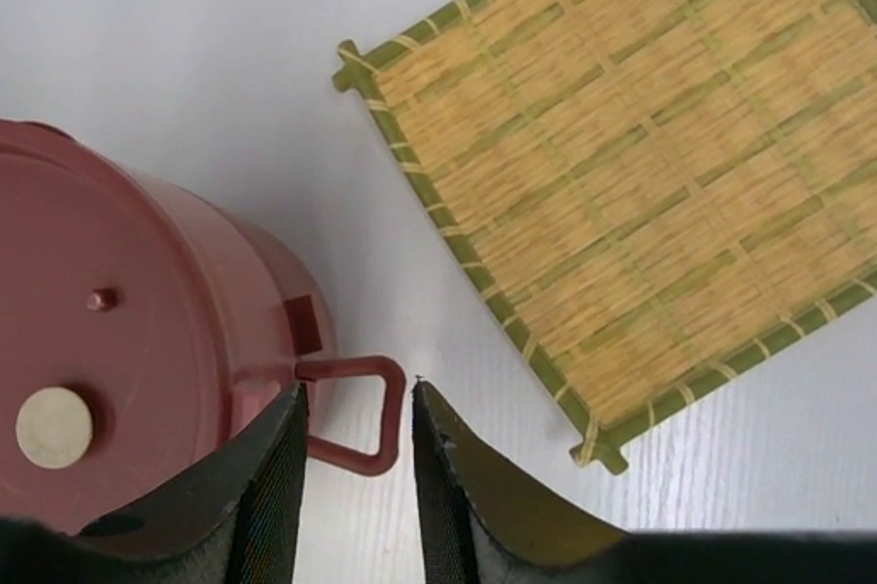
(1) distance left right from fingers to the lid located at (26,365)?
Solution: left by 9.0 cm
(2) What advance is still needed to bring the fingertips level with the lid located at (26,365)?
Solution: about 2.2 cm
